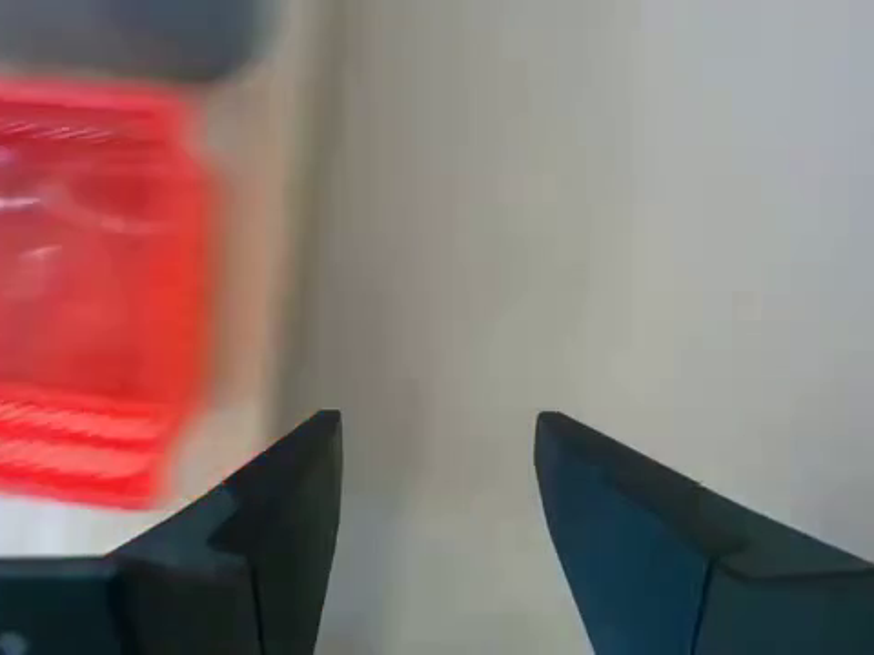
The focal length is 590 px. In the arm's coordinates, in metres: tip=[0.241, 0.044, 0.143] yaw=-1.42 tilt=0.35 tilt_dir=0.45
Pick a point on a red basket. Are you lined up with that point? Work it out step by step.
Red basket: pixel (4, 233)
Going straight down, the gripper lands at: (449, 372)
Error right in the picture ≈ -0.175 m
Error up in the picture ≈ 0.057 m
Picture right, in the arm's axes = (cos(yaw), sin(yaw)) = (cos(-1.42), sin(-1.42)) = (0.150, -0.989)
Picture up, in the arm's axes = (-sin(yaw), cos(yaw)) = (0.989, 0.150)
Move = error right × picture right + error up × picture up = -0.175 × (0.150, -0.989) + 0.057 × (0.989, 0.150) = (0.030, 0.182) m
New position = tip + move = (0.241, 0.044) + (0.030, 0.182) = (0.271, 0.226) m
Distance to move = √(0.030² + 0.182²) = 0.184 m
Lined up (within 0.02 m)? 0.184 ≥ 0.02, so no
